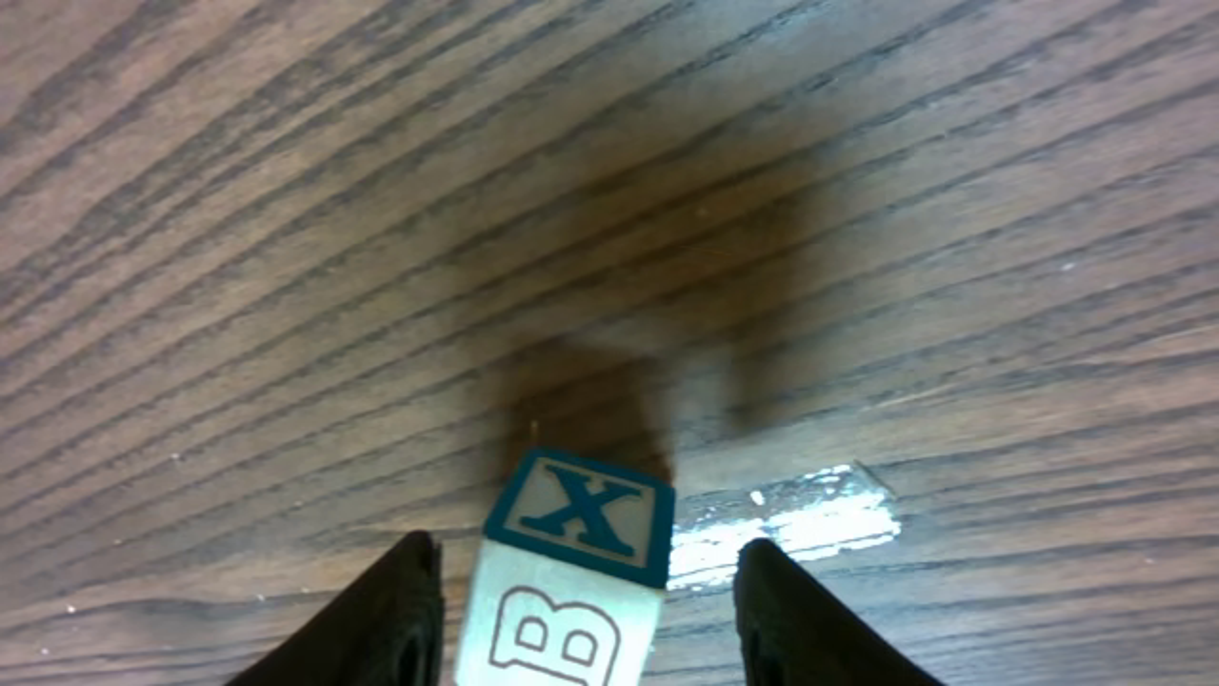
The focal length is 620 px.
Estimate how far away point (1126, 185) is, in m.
0.093
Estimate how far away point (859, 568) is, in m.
0.119
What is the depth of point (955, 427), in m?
0.108
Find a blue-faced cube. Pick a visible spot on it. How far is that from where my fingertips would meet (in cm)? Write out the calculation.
Where the fingertips would meet: pixel (602, 567), depth: about 9.5 cm
Blue-faced cube: pixel (568, 582), depth: about 9.0 cm
Forward = object depth - fingertip depth = 9.0 - 9.5 = -0.5 cm
Right of the fingertips: about -0.5 cm
Down from the fingertips: about 0.0 cm
Distance = sqrt(forward^2 + right^2 + down^2) = sqrt((-0.5)^2 + (-0.5)^2 + 0.0^2) = 0.7 cm
